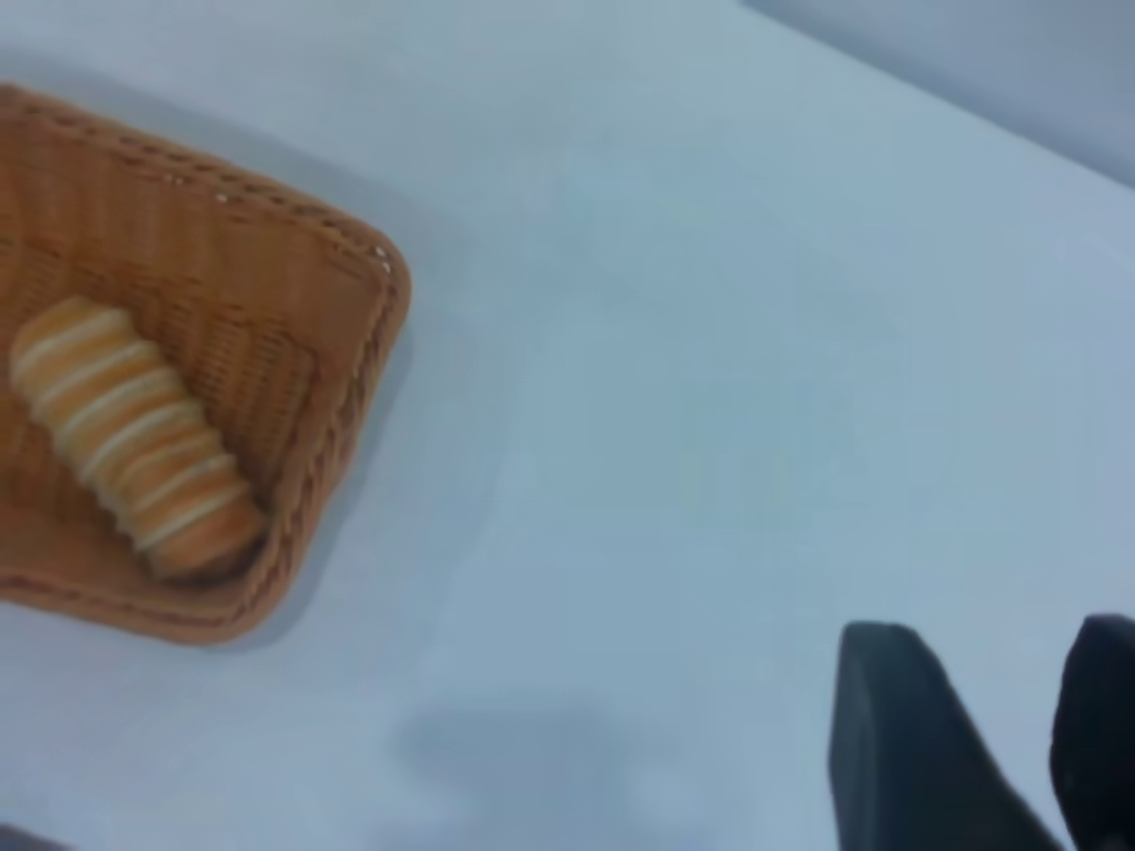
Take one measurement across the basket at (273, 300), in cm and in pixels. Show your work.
True size ~ 20.6 cm
Edge pixels: (54, 610), (218, 160)
Apparent size = sqrt((218 - 54)**2 + (610 - 160)**2) = 479 px
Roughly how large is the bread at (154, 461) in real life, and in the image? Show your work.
True size ~ 14.5 cm
Edge pixels: (41, 314), (232, 563)
Apparent size = sqrt((232 - 41)**2 + (563 - 314)**2) = 314 px
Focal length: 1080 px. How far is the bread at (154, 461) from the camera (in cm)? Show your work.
Depth = focal length * true size / apparent size = 1080 * 14.5 / 314 = 49.9 cm
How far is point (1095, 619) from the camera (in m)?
0.612
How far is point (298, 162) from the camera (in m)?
0.591
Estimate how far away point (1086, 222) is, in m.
0.673
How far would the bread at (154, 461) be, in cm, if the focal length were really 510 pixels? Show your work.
Depth = focal length * true size / apparent size = 510 * 14.5 / 314 = 23.6 cm
